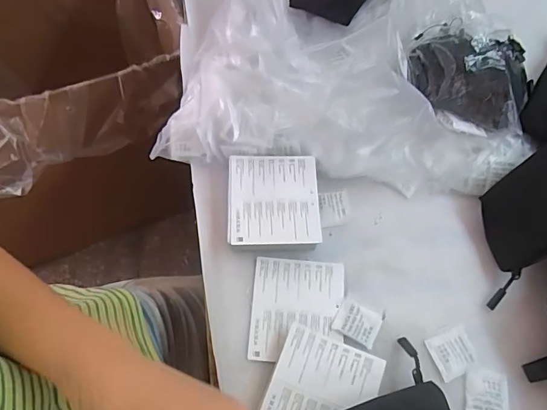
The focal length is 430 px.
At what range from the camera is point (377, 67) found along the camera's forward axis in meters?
0.41

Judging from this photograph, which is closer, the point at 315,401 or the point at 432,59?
the point at 315,401

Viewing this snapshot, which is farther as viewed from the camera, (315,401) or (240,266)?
(240,266)

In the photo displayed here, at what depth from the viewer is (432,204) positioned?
0.48 meters

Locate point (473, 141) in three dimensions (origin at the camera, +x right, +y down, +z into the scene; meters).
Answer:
(0.221, -0.070, 0.477)

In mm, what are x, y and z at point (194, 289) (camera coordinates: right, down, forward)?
(-101, 108, 551)

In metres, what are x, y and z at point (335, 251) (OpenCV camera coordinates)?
(0.065, 0.049, 0.454)

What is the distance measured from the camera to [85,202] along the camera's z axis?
116.2 cm

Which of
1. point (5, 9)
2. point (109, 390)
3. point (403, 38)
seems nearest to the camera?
point (109, 390)

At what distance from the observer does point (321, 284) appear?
1.411ft

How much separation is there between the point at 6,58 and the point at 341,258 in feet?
3.58

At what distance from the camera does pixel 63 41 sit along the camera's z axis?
1.12 metres

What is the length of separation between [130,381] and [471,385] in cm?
31.1

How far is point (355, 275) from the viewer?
17.54 inches

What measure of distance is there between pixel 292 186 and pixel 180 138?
0.13m

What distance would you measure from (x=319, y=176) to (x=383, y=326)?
17.1 centimetres

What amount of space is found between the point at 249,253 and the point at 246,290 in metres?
0.04

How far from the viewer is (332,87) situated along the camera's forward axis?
0.41m

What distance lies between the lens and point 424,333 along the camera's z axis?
41.6cm

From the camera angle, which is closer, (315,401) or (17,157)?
(315,401)

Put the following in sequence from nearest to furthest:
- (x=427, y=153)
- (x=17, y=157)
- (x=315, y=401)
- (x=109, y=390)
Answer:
(x=109, y=390) → (x=315, y=401) → (x=427, y=153) → (x=17, y=157)

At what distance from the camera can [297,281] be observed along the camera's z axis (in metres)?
0.43

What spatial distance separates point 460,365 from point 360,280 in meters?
0.12
